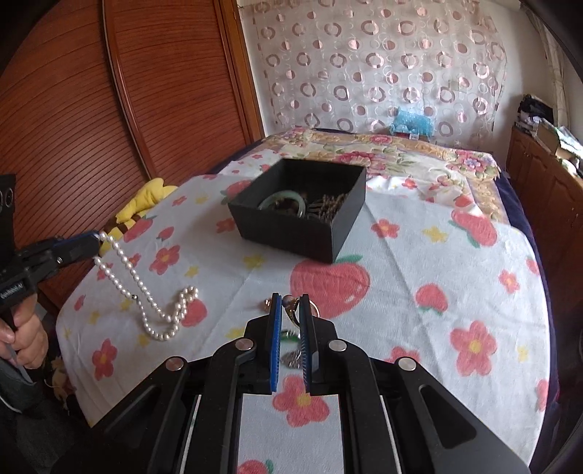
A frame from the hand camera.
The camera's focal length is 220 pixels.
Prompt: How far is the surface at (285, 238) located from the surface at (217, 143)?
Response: Around 111.5 cm.

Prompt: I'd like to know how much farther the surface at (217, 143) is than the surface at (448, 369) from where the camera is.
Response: Around 98.3 cm.

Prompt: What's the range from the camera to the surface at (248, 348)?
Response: Around 7.6 cm.

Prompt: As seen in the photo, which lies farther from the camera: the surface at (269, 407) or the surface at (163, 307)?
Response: The surface at (163, 307).

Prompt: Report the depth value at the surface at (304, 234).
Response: Around 21.8 cm.

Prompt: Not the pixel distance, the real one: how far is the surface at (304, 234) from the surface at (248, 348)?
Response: Around 15.3 cm.

